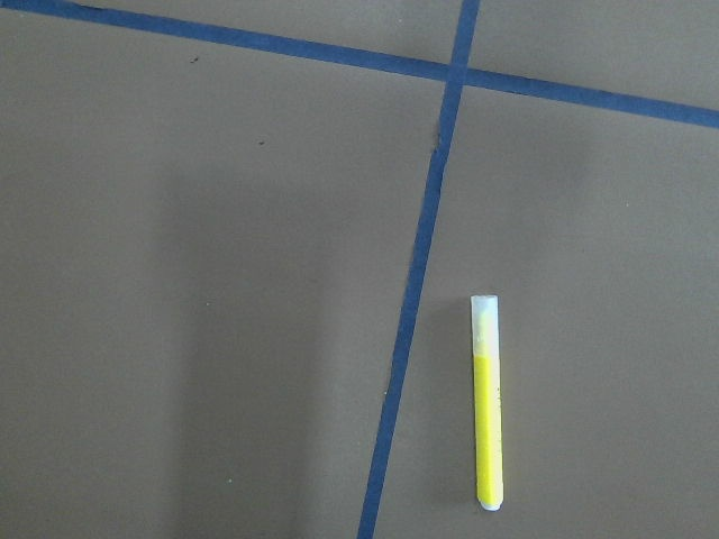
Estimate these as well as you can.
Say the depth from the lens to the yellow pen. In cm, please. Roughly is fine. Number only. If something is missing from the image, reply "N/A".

32

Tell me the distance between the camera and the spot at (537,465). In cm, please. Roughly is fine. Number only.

33

